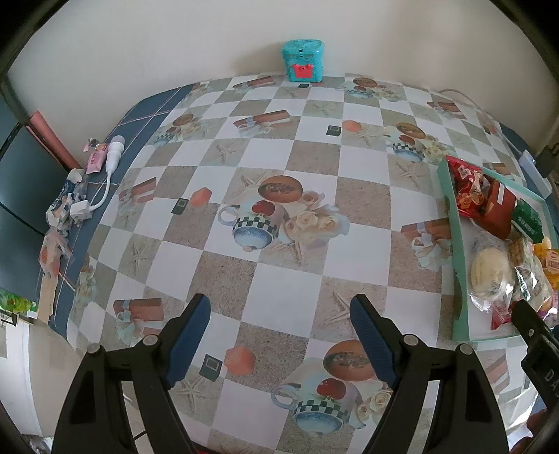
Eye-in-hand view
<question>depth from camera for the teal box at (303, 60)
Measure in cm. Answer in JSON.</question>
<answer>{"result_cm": 30.4}</answer>
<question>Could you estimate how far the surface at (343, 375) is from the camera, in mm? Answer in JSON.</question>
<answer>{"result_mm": 158}</answer>
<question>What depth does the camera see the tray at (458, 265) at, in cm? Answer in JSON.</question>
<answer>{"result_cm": 16.5}</answer>
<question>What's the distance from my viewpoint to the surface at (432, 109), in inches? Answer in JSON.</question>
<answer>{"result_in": 11.3}</answer>
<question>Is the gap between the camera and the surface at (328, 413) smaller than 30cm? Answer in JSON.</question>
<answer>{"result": true}</answer>
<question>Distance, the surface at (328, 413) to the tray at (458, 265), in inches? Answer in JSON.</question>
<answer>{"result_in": 7.6}</answer>
